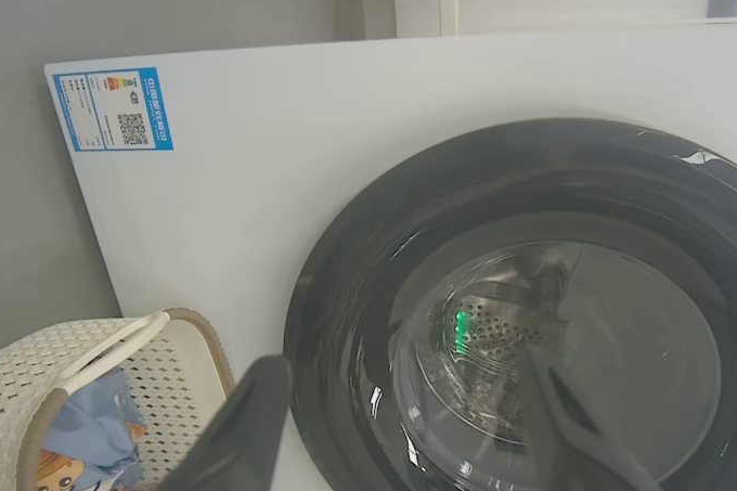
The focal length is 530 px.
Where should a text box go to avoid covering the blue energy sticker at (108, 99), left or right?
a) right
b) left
a
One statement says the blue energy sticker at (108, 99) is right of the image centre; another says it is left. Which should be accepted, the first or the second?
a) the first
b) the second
b
